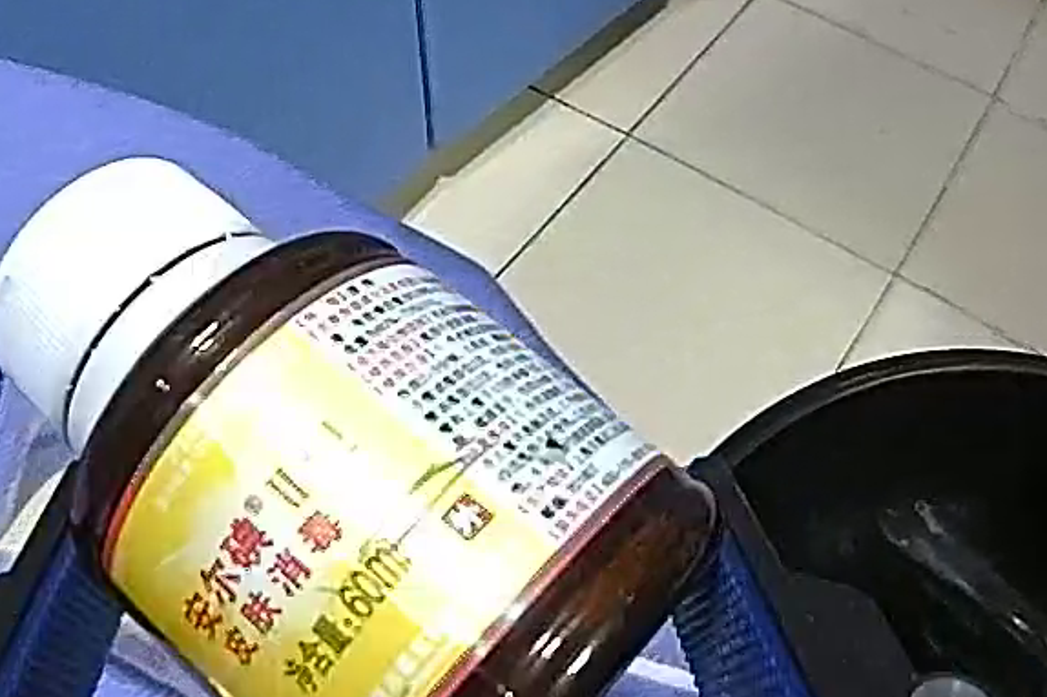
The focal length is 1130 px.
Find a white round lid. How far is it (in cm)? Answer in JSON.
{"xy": [139, 239], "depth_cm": 10.1}
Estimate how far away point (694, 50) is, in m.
1.168
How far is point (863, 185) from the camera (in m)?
1.024
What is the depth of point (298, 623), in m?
0.079
